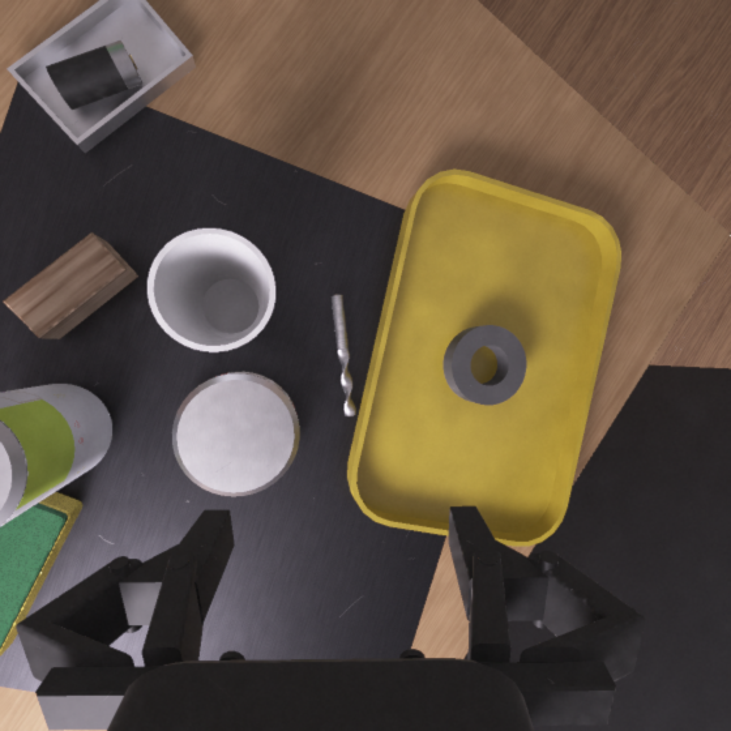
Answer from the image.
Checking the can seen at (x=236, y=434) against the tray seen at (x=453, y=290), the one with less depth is the can.
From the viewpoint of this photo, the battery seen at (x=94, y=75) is 11.7 inches away.
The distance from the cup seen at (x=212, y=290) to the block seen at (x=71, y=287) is 3.4 inches.
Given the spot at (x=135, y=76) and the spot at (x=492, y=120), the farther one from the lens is the spot at (x=492, y=120).
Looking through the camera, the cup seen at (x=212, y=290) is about 13.2 inches away.
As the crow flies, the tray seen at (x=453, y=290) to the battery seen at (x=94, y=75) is 11.2 inches.
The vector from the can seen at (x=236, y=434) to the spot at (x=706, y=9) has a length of 64.2 inches.
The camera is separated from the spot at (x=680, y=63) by 46.7 inches.
